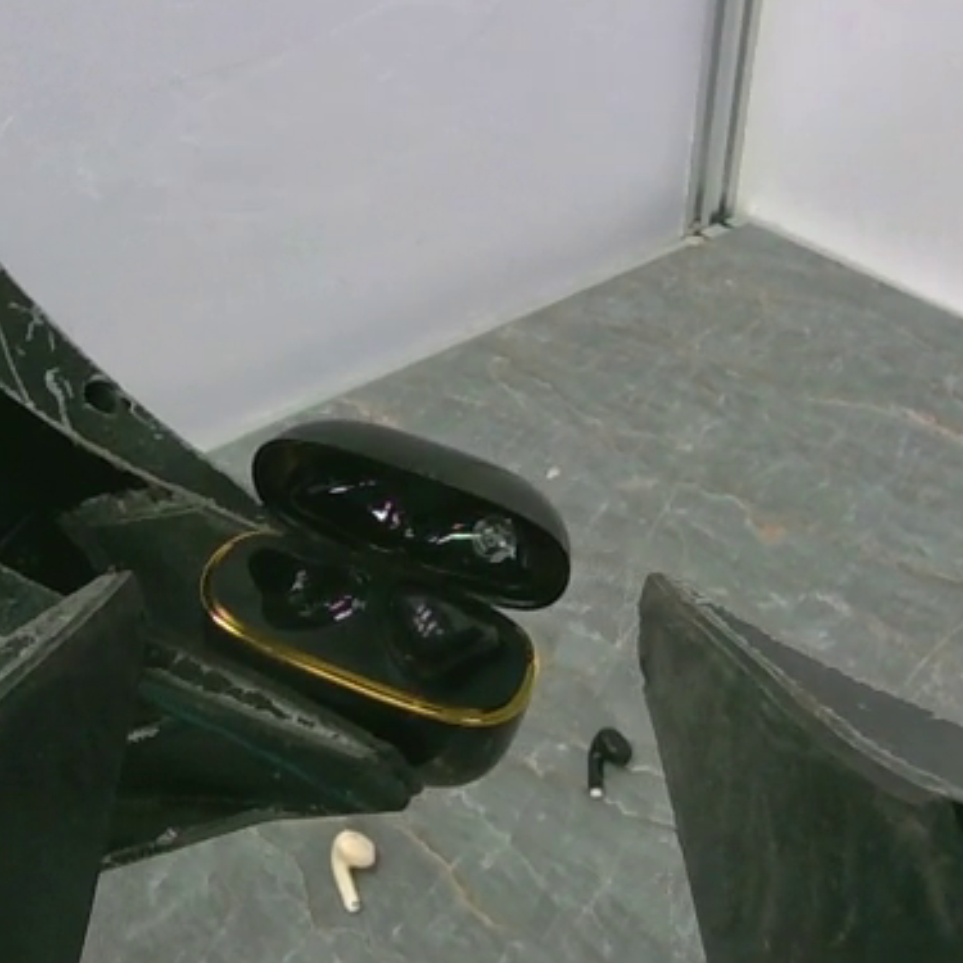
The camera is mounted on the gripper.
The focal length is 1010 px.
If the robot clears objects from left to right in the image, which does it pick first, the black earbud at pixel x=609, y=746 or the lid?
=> The lid
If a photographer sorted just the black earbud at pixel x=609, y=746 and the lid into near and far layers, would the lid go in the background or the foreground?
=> The foreground
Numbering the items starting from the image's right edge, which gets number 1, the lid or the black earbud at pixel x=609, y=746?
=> The black earbud
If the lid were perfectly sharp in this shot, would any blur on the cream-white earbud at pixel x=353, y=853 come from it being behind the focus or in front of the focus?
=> Behind the focus
